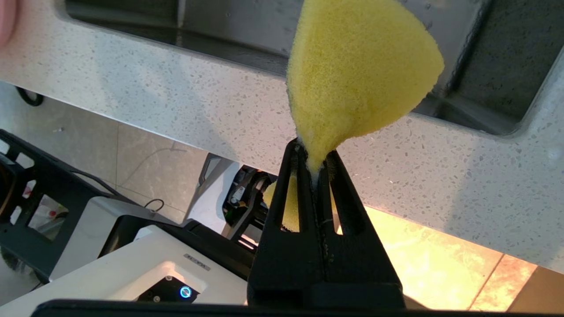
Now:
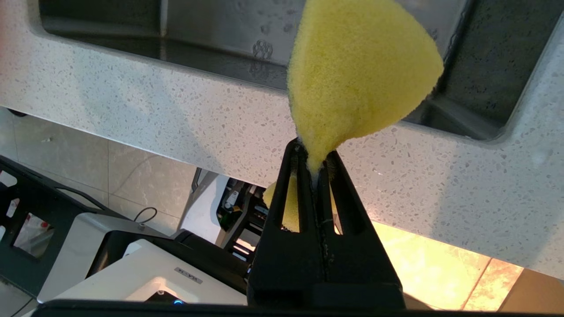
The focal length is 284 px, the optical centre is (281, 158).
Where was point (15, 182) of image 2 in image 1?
[32, 164]
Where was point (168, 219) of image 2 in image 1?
[174, 213]
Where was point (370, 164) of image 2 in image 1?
[383, 154]
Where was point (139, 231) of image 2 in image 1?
[150, 217]
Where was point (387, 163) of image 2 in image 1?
[401, 154]
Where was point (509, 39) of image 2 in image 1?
[528, 36]
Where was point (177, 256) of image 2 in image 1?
[186, 243]
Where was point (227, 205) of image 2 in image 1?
[233, 200]
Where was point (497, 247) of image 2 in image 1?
[508, 242]
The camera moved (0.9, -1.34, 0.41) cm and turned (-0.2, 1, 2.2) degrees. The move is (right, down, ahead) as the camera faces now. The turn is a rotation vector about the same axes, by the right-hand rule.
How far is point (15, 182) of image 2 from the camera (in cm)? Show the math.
Match in image 1: (32, 164)
Lens distortion: small
Corrected for the turn = (32, 164) rotated by (0.2, -1, -2.2) degrees = (24, 173)
Parallax in x = 24 - 15 = 9 px, too small to triangulate
Estimated depth ~ 43.7 cm
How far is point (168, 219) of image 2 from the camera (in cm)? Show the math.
Match in image 1: (174, 213)
Lens distortion: small
Corrected for the turn = (174, 213) rotated by (0.2, -1, -2.2) degrees = (171, 217)
Parallax in x = 171 - 168 = 3 px, too small to triangulate
Estimated depth ~ 143.2 cm
